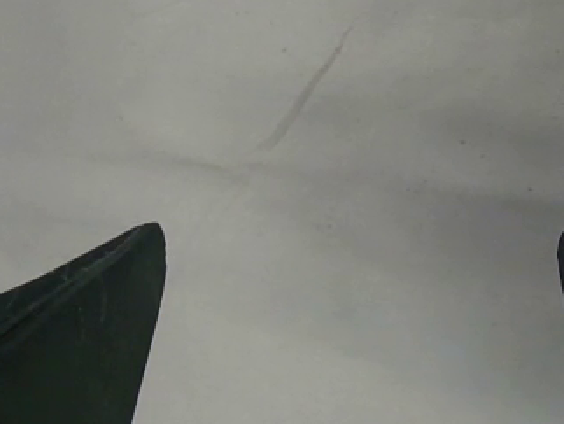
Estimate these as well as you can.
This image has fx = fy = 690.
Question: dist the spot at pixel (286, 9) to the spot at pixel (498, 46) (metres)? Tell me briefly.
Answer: Close to 0.063 m.

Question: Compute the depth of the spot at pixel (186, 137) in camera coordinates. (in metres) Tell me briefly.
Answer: 0.234 m or so.

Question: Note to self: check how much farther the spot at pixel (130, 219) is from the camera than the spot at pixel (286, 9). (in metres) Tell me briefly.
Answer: 0.070 m behind.

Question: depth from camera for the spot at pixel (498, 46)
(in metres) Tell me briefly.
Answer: Approximately 0.163 m.

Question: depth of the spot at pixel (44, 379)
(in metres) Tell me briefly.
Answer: Its depth is about 0.101 m.

